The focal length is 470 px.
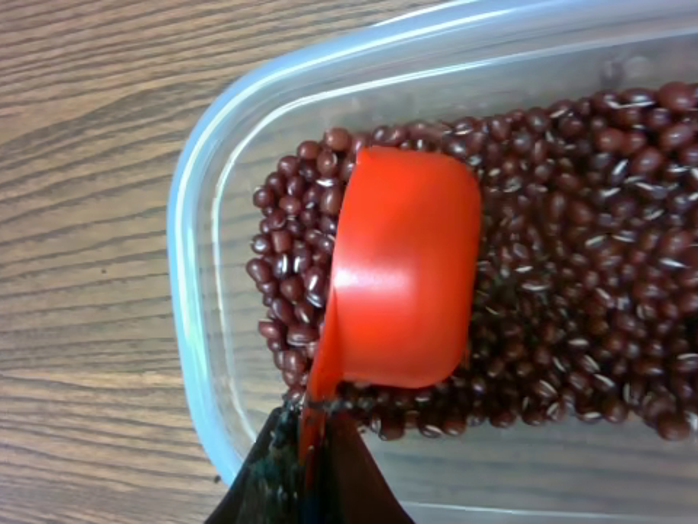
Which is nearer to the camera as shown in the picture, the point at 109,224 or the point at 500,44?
the point at 500,44

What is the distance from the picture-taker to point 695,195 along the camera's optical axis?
4.72 inches

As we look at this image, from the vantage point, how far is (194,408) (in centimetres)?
11.1

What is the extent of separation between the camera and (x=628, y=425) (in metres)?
0.16

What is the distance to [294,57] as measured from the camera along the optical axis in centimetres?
10.0

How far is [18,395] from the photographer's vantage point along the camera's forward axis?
0.21 meters

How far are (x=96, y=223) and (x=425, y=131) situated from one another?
146 mm

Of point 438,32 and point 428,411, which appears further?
point 428,411

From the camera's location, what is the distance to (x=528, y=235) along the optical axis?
14.2 centimetres

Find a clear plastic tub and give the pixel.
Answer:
(198, 219)

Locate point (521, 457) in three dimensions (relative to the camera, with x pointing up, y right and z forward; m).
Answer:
(-0.069, 0.061, 0.170)

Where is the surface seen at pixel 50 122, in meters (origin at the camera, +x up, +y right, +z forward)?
(0.061, -0.131, 0.199)

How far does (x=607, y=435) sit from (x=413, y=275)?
0.353 feet

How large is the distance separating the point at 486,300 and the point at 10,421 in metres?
0.23

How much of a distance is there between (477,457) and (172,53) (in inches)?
7.63

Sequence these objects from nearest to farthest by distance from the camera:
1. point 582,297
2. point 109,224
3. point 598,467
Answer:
point 582,297
point 598,467
point 109,224

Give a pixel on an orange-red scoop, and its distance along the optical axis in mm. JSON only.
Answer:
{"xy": [406, 270], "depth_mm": 107}

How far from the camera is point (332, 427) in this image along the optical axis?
82 millimetres

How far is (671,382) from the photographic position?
0.428ft
